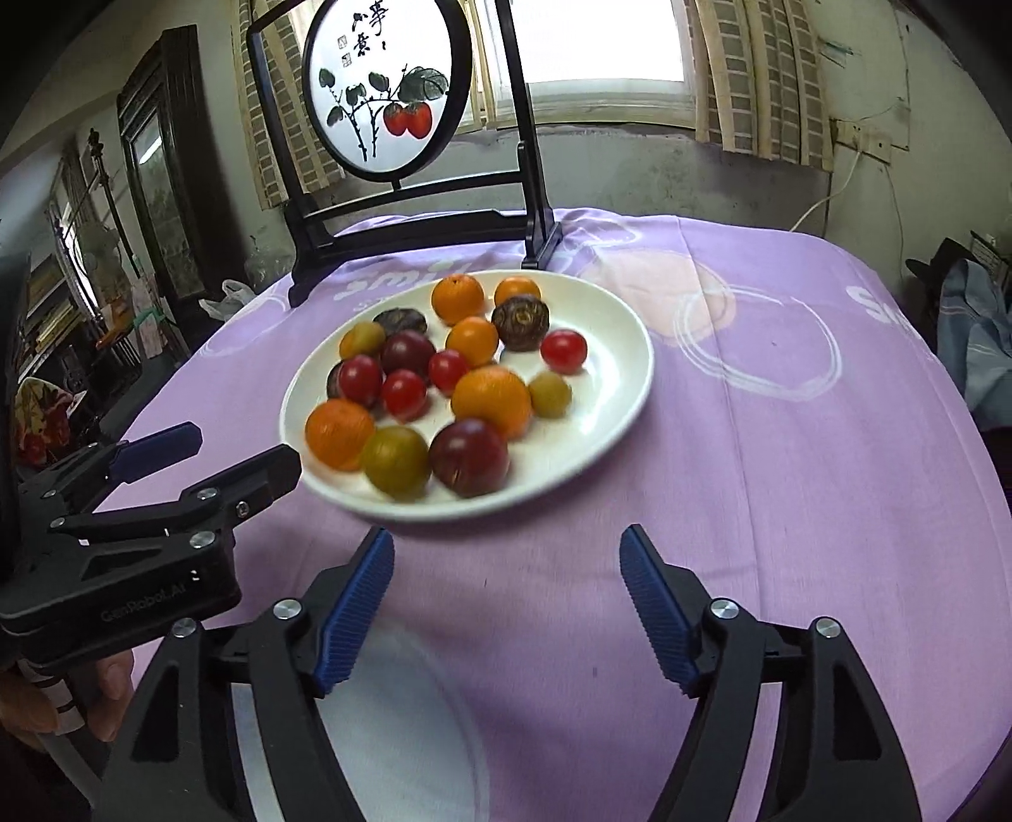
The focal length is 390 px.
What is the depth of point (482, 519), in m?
0.20
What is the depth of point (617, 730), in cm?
11.8
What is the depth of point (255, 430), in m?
0.28
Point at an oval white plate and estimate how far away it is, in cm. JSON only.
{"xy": [613, 384], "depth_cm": 24.0}
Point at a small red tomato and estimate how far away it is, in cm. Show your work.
Pixel: (563, 349)
Endpoints: (541, 352), (587, 352)
Apparent span = 587 - 541 = 46 px
Physical span ≈ 3.0 cm
Distance from the camera = focal length · physical span / apparent span = 390 · 3.0 / 46 = 25.4 cm
